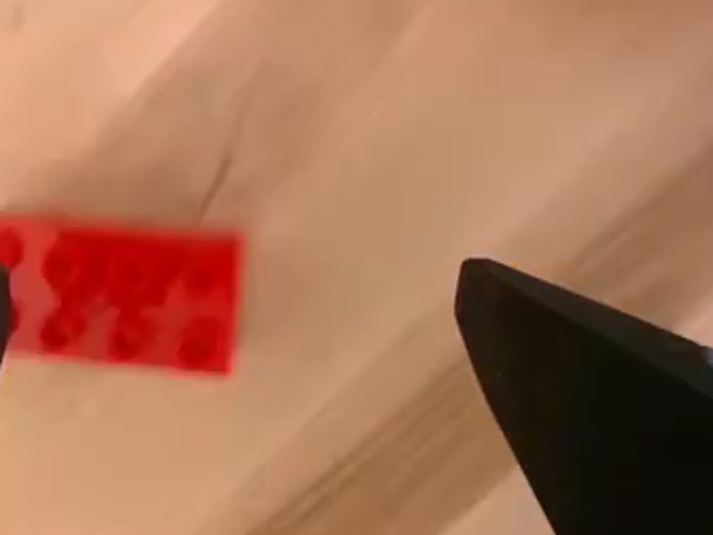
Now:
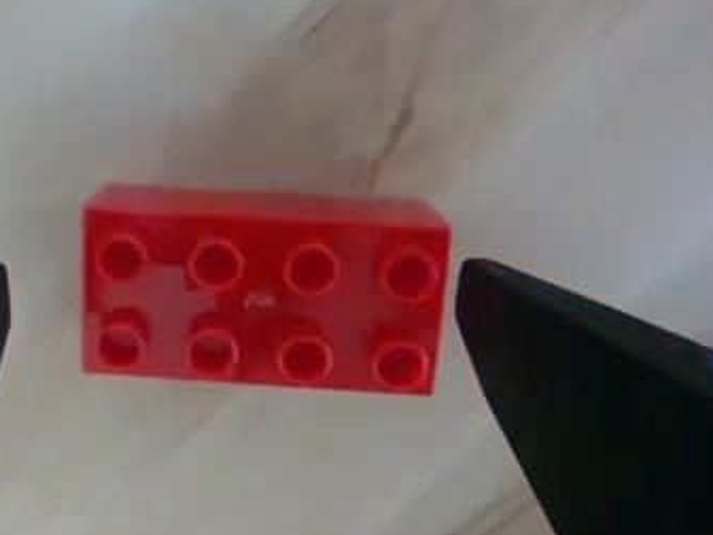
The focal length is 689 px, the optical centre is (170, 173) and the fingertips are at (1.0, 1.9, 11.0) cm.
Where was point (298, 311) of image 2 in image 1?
[142, 307]
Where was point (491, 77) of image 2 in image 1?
[292, 138]
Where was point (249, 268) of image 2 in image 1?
[107, 273]
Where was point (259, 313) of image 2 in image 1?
[112, 307]
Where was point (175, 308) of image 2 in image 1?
[45, 301]
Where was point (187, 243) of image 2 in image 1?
[58, 253]
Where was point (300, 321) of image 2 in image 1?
[142, 315]
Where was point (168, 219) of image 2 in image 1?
[42, 235]
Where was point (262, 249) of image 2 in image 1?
[118, 259]
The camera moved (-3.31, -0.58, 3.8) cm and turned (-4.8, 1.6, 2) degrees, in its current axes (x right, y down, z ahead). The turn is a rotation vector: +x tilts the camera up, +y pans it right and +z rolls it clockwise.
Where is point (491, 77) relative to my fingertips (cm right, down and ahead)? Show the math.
Same point in image 1: (292, 138)
Lens distortion: small
Corrected for the turn = (292, 138) rotated by (4.8, -1.6, -2) degrees = (271, 76)
Disparity in x = 271 - 491 = -220 px
Pixels from centre = 271 - 170 = 101 px
Depth = (focal length × move right - pixels from centre × move ahead) / disparity = (689 × (-3.31) - 101 × 3.8) / (-220) = (-2280.59 - 383.8) / (-220) = -2664.39 / (-220) = 12.1 cm
Right of the camera = (x - centre x) × depth / focal length = (491 - 170) × 12.1 / 689 = 5.6 cm
Down from the camera = (y - centre y) × depth / focal length = (77 - 173) × 12.1 / 689 = -1.7 cm
Offset = (right, down, depth) - fingertips = (5.6, -1.7, 12.1) - (1.0, 1.9, 11.0) = (4.6, -3.6, 1.1) cm
Between the fingers? no
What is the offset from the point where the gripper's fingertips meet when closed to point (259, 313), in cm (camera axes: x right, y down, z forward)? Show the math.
Same point in image 1: (112, 307)
Lens distortion: small
Corrected for the turn = (112, 307) rotated by (4.8, -1.6, -2) degrees = (97, 250)
Disparity in x = 97 - 259 = -162 px
Pixels from centre = 97 - 170 = -73 px
Depth = (focal length × move right - pixels from centre × move ahead) / disparity = (689 × (-3.31) - (-73) × 3.8) / (-162) = (-2280.59 - (-277.4)) / (-162) = -2003.19 / (-162) = 12.4 cm
Right of the camera = (x - centre x) × depth / focal length = (259 - 170) × 12.4 / 689 = 1.6 cm
Down from the camera = (y - centre y) × depth / focal length = (313 - 173) × 12.4 / 689 = 2.5 cm
Offset = (right, down, depth) - fingertips = (1.6, 2.5, 12.4) - (1.0, 1.9, 11.0) = (0.6, 0.6, 1.4) cm
Between the fingers? maybe
